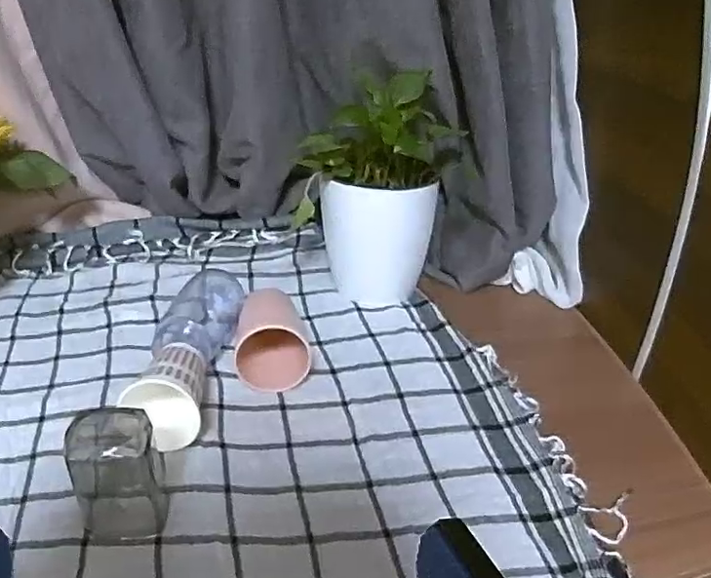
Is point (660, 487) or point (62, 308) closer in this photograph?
point (660, 487)

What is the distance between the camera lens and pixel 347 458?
50.6 cm

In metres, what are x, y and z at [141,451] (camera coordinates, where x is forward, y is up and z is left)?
(0.382, -0.111, 0.145)

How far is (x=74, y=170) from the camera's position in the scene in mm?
809

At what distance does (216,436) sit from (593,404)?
39.5 centimetres

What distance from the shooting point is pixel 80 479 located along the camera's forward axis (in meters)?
0.378

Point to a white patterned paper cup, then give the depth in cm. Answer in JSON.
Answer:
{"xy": [167, 394], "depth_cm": 47.7}

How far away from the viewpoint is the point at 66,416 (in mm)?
521

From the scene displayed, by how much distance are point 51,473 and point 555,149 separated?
694 millimetres

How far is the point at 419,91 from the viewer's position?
27.09 inches

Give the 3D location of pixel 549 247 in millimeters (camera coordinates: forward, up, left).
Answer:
(796, 61, -268)

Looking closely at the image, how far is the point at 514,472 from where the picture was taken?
1.654 feet

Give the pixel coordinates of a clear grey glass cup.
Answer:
[115, 472]

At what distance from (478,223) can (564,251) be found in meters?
0.121

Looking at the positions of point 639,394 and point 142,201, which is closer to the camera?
point 639,394

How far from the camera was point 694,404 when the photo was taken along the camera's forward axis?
0.547 meters

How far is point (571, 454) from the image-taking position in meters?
0.534

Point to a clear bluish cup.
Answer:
[203,306]

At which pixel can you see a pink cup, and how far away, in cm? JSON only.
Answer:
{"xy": [271, 342], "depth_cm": 58.9}

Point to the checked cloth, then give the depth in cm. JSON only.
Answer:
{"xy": [303, 555], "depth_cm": 41.4}

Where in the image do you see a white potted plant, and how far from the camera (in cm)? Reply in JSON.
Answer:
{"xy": [376, 238], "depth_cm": 68.4}

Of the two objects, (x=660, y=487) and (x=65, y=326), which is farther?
(x=65, y=326)

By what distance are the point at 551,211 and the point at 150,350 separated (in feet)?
1.718
